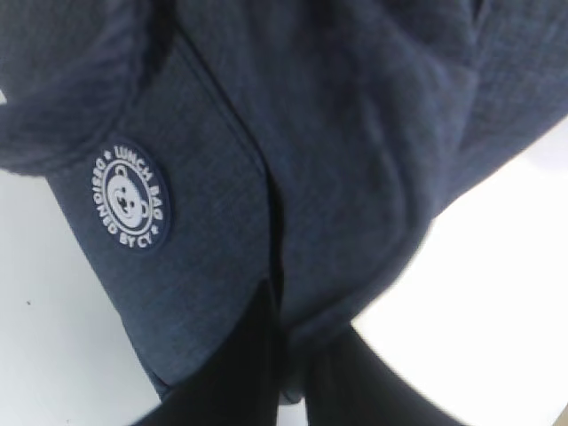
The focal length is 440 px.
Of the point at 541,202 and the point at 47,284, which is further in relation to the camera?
the point at 541,202

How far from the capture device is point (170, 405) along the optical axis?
2.61 inches

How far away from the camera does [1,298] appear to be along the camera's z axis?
18.2cm

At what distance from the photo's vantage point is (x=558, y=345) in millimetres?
300

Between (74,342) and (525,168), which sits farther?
(525,168)

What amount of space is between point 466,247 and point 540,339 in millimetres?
81

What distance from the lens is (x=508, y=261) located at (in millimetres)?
304

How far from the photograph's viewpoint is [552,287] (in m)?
0.312

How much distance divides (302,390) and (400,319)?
177mm

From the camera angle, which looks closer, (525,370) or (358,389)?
(358,389)

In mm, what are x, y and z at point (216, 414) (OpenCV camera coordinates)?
(-10, 31, 64)

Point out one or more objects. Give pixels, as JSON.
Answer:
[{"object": "round white logo", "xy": [130, 198]}]

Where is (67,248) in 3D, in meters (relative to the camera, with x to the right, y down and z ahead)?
(-0.096, 0.022, 0.194)

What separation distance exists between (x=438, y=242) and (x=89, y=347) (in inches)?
8.28

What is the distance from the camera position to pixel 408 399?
68 mm

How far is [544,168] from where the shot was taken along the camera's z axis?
0.327 m

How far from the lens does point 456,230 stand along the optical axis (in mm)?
292

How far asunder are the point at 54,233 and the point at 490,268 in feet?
0.860
